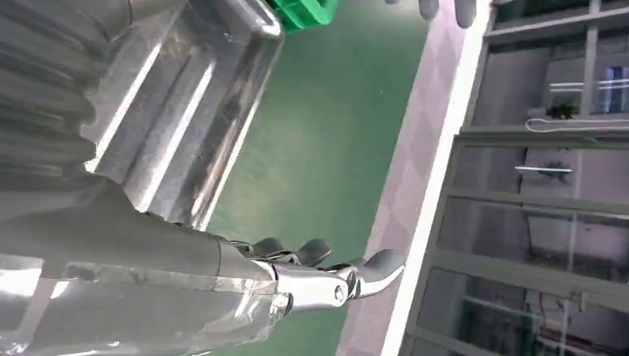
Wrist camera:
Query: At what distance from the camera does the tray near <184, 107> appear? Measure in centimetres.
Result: Roughly 25.2 centimetres from the viewpoint.
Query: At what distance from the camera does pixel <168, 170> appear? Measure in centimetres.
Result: Roughly 24.5 centimetres from the viewpoint.
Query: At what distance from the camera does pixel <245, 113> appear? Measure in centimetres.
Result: Roughly 28.2 centimetres from the viewpoint.
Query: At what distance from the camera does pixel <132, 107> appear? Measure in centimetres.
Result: Roughly 22.5 centimetres from the viewpoint.
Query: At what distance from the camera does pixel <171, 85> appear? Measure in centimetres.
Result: Roughly 24.3 centimetres from the viewpoint.
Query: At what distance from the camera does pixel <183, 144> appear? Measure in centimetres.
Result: Roughly 25.2 centimetres from the viewpoint.
